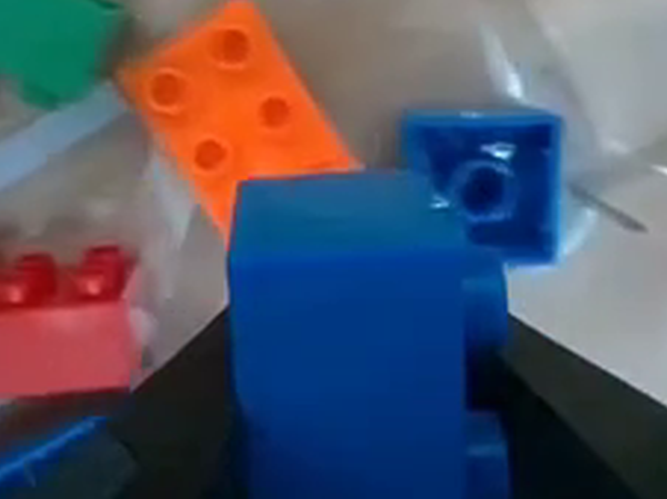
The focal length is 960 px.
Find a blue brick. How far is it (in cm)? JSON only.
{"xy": [349, 370], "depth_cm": 8.2}
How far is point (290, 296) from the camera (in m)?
0.081
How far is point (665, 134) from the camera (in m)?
0.228
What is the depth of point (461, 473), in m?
0.083
